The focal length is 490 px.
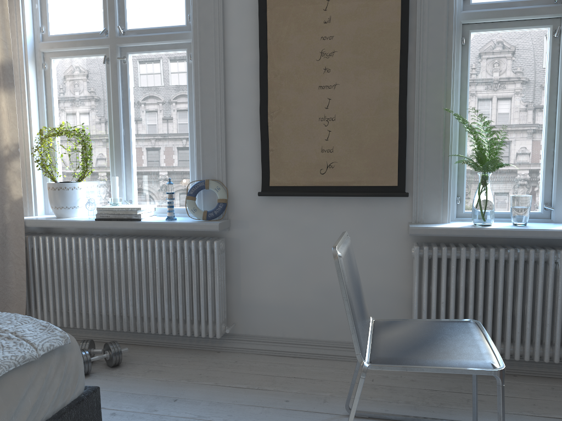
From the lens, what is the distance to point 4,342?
133 cm

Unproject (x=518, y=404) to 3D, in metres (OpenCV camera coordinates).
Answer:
(1.04, 0.81, 2.13)

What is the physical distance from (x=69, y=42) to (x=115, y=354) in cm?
184

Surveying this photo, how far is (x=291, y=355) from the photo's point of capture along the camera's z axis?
268cm

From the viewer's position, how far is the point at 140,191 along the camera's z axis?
2966 mm

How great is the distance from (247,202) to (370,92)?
0.87 meters

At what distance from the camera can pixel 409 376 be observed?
242cm

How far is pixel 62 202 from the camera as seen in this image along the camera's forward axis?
9.30ft

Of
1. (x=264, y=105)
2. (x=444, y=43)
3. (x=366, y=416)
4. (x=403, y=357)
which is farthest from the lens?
(x=264, y=105)

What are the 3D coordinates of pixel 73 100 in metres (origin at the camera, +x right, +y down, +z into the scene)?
(-1.28, -0.73, 3.00)

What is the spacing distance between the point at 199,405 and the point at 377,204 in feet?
4.30

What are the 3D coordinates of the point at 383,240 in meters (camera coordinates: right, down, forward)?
(0.54, 0.11, 2.56)

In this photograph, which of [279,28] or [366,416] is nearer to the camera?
[366,416]

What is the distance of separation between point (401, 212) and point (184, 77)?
1456mm

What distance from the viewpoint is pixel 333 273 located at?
104 inches

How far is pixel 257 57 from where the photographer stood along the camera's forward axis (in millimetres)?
2597

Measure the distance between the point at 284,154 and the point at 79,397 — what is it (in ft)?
5.02

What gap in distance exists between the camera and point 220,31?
260 centimetres

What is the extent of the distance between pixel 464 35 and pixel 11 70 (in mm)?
2424

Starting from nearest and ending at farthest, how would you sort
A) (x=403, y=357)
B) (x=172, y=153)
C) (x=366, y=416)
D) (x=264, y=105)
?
1. (x=403, y=357)
2. (x=366, y=416)
3. (x=264, y=105)
4. (x=172, y=153)

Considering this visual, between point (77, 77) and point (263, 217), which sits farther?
point (77, 77)

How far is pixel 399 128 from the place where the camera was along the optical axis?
8.02ft

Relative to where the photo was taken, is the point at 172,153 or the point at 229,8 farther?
the point at 172,153
